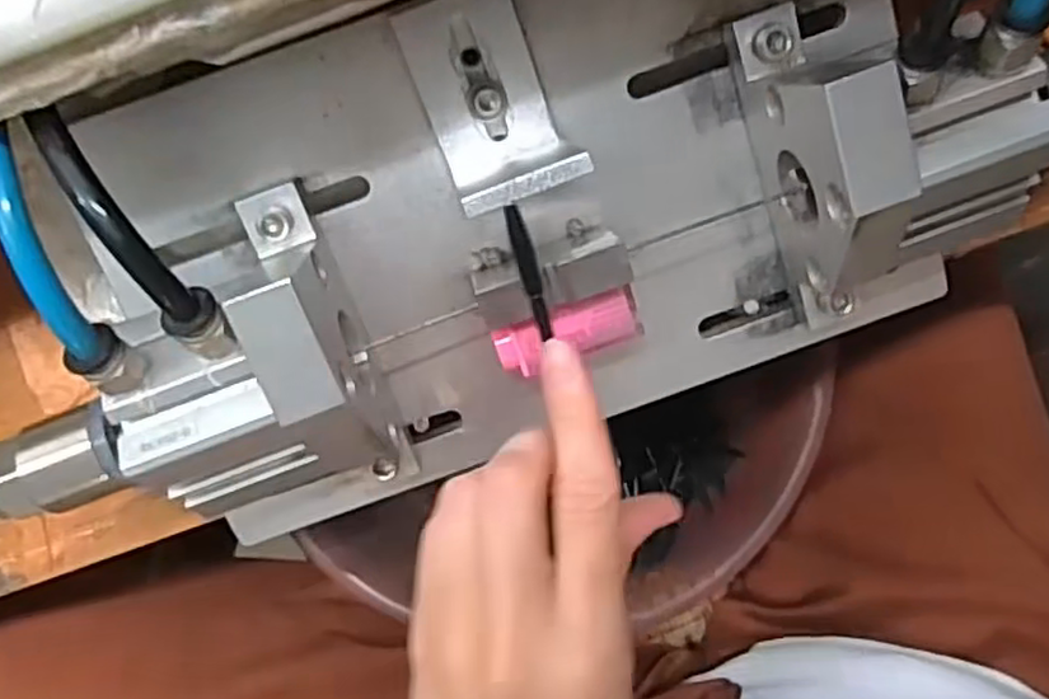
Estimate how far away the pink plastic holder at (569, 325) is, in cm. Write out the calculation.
Opposite edges: (498, 361), (637, 313)
Actual size: about 4.8 cm
Apparent size = sqrt((637 - 498)^2 + (361 - 313)^2) = 147 px
Focal length: about 840 px
Distance = focal length * actual size / apparent size = 840 * 4.8 / 147 = 27.4 cm
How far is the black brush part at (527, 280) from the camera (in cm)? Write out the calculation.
Opposite edges: (509, 204), (550, 339)
Actual size: about 3.8 cm
Apparent size = sqrt((550 - 509)^2 + (339 - 204)^2) = 141 px
Distance = focal length * actual size / apparent size = 840 * 3.8 / 141 = 22.6 cm
